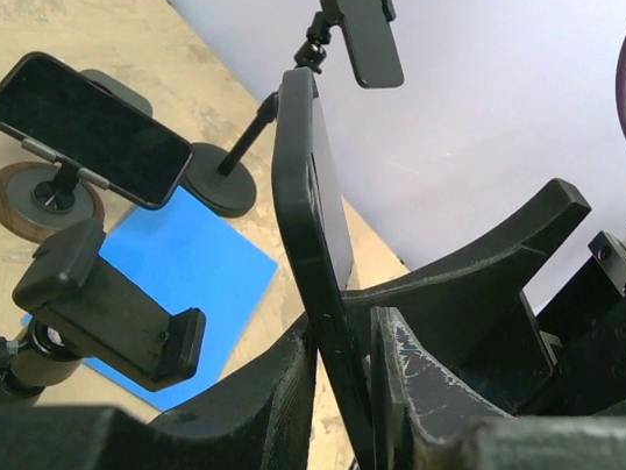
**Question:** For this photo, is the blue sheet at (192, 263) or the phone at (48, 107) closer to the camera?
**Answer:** The phone

